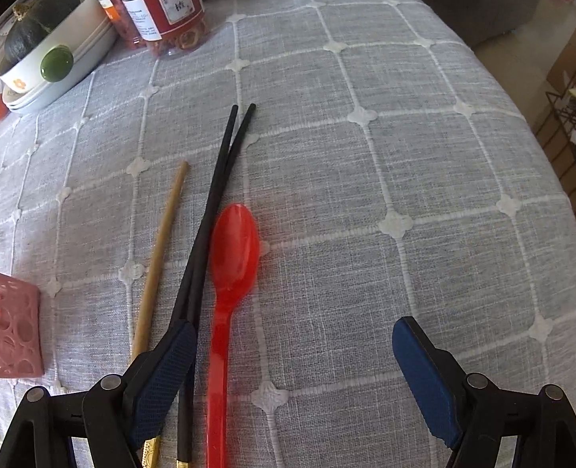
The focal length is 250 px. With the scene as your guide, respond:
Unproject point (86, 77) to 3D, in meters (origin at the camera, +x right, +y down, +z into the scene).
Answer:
(-0.207, -0.161, 0.212)

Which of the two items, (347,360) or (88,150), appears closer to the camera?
(347,360)

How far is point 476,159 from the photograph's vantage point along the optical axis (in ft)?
0.468

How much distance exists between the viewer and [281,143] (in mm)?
161

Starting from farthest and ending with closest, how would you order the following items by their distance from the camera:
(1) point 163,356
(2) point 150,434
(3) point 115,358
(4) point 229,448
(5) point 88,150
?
1. (5) point 88,150
2. (3) point 115,358
3. (4) point 229,448
4. (1) point 163,356
5. (2) point 150,434

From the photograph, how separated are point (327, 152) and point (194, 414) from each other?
0.154m

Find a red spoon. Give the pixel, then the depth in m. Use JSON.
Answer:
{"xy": [230, 272], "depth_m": 0.130}

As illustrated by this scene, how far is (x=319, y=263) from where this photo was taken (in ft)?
0.449

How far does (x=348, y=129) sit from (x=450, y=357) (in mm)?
130

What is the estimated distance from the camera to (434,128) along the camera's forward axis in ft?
0.499

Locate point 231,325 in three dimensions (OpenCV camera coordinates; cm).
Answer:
(-2.7, 4.3, 13.2)

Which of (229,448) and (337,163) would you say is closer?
(229,448)

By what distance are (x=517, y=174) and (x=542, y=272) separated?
0.062 metres

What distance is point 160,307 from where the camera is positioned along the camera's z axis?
139 mm

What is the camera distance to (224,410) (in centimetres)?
11.4

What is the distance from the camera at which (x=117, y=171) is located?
0.171 m

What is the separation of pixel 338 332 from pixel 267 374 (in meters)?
0.038

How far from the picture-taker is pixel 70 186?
0.174 m
